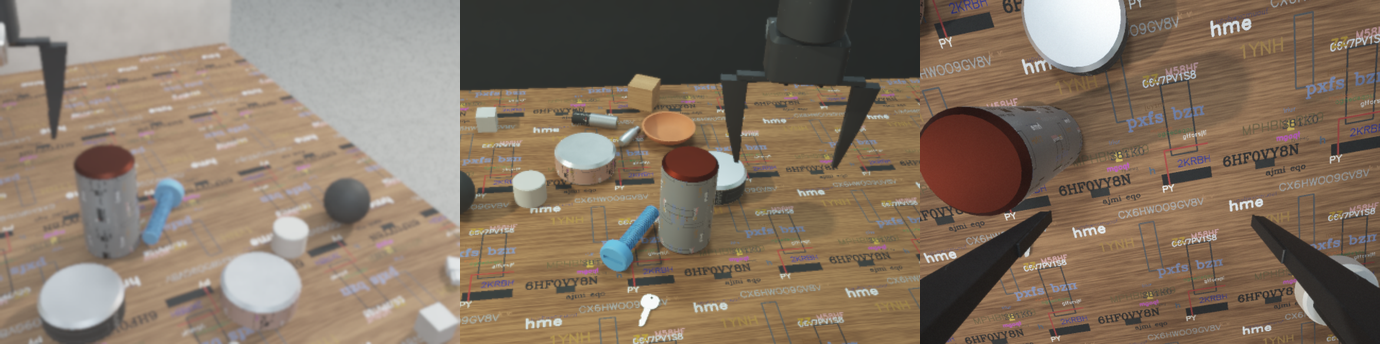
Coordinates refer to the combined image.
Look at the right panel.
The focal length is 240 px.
If I'm looking through this camera, how far away is the can seen at (995, 154)?
A. 137mm B. 469mm C. 253mm
Answer: A. 137mm
If I'm looking through this camera, how far away is pixel (1369, 195)?
A. 276mm B. 661mm C. 427mm
Answer: A. 276mm
If I'm looking through this camera, how far away is pixel (1026, 119)?
A. 1270mm B. 317mm C. 159mm D. 635mm
Answer: C. 159mm
If I'm looking through this camera, how far away is pixel (1003, 202)?
A. 295mm B. 145mm
Answer: B. 145mm
If I'm looking through this camera, how far away is pixel (1087, 42)?
A. 420mm B. 200mm C. 96mm D. 880mm
Answer: B. 200mm
